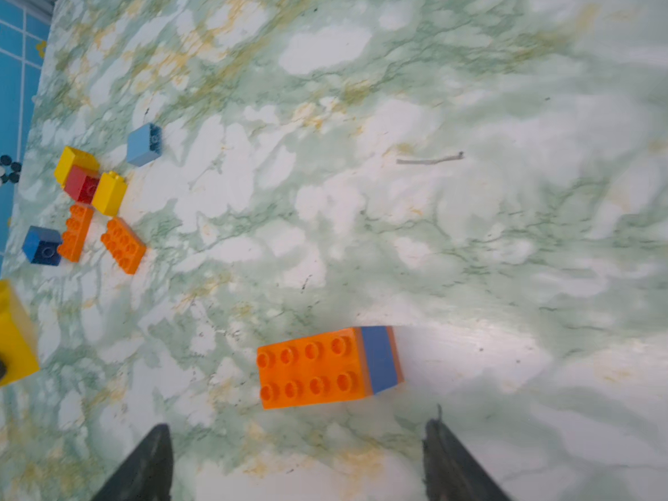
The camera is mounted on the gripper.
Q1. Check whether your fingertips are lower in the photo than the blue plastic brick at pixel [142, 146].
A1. yes

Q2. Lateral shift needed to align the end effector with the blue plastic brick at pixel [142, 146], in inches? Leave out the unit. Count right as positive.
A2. -6.1

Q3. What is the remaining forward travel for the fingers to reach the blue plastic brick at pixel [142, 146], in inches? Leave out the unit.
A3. 12.6

